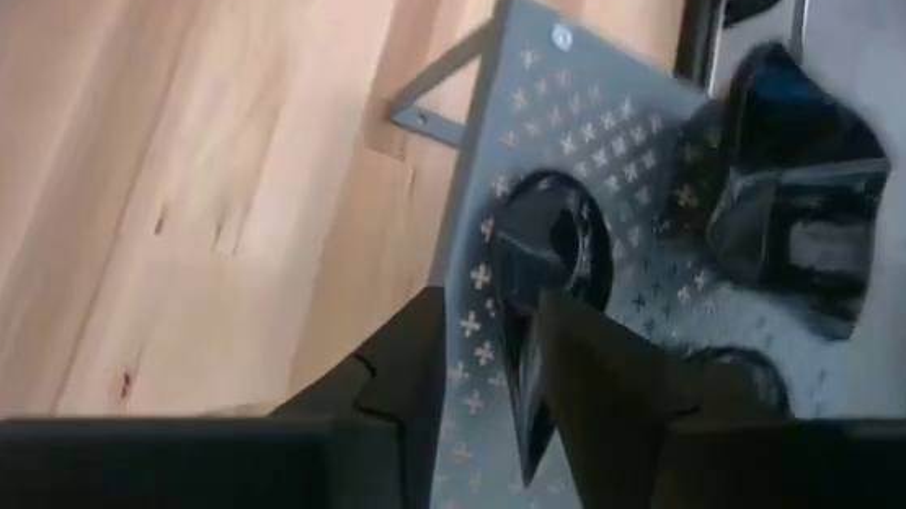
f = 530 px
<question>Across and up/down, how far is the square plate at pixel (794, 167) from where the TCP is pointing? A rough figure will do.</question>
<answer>116 mm right, 7 mm up</answer>
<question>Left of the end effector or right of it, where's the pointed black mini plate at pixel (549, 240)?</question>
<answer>Right</answer>
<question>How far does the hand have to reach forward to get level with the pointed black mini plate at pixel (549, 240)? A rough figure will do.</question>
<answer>70 mm</answer>
